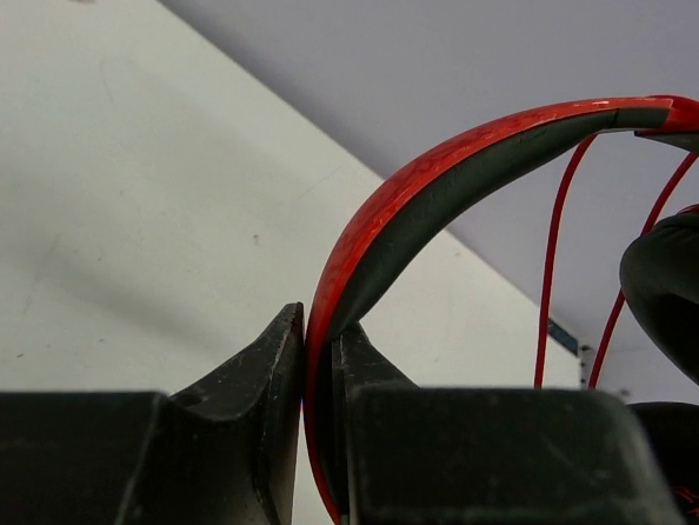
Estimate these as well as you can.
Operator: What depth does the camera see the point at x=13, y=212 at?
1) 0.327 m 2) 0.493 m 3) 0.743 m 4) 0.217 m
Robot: 1
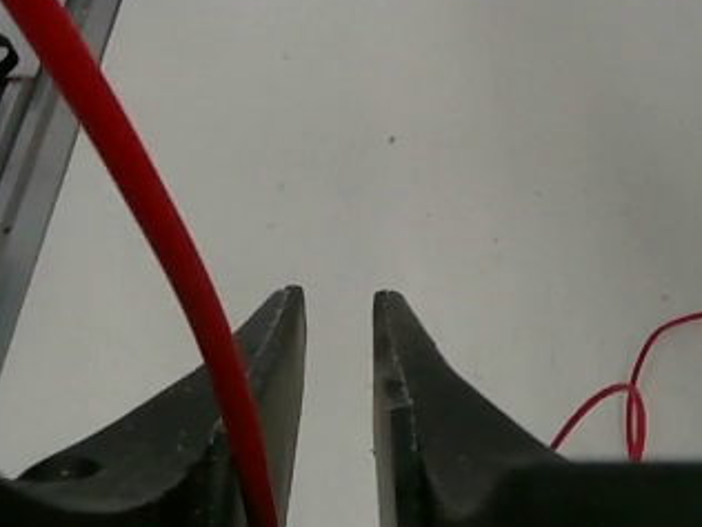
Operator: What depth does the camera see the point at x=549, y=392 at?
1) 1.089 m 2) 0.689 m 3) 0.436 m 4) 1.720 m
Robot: 3
